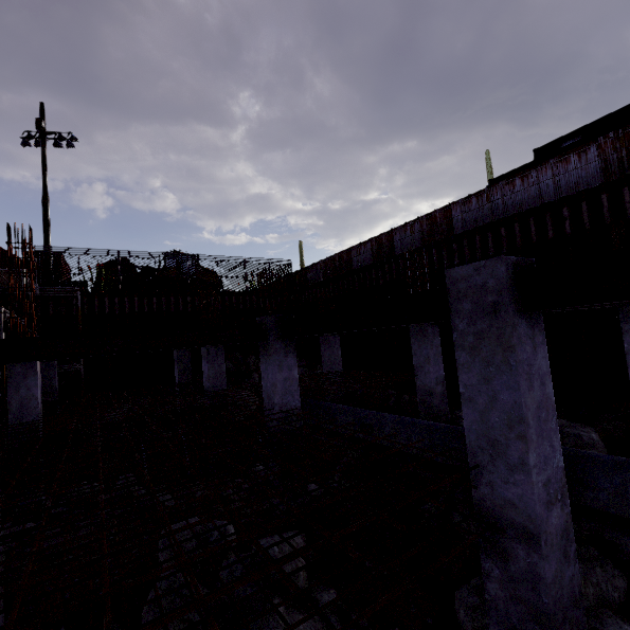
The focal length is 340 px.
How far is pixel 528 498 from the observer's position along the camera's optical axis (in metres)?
2.96

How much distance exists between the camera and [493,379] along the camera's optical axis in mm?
3176

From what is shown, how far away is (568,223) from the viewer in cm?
1078

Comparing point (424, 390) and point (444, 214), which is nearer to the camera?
point (424, 390)

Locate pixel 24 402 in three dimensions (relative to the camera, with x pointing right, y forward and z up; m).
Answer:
(-7.46, 8.77, -2.27)

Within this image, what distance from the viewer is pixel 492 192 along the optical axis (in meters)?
15.2

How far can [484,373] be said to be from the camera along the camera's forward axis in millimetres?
3253

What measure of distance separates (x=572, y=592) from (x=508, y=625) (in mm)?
653

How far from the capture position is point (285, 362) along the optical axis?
24.1 ft

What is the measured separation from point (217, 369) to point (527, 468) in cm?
999

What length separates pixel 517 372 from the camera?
300 cm

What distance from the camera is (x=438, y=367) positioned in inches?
396

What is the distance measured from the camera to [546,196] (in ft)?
44.0

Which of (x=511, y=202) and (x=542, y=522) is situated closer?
(x=542, y=522)

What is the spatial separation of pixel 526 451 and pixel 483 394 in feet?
1.88

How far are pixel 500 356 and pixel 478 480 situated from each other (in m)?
1.28

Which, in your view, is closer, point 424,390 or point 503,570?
point 503,570

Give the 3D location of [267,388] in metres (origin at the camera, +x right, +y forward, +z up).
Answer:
(-1.03, 7.42, -1.60)

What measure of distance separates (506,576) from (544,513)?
758 mm

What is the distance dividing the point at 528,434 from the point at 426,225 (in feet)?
55.6

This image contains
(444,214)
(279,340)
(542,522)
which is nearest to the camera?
(542,522)

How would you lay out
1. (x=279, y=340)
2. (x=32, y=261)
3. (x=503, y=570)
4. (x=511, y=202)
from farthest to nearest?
(x=511, y=202), (x=32, y=261), (x=279, y=340), (x=503, y=570)

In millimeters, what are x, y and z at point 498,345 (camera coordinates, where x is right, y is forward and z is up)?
(1701, 3130, -285)
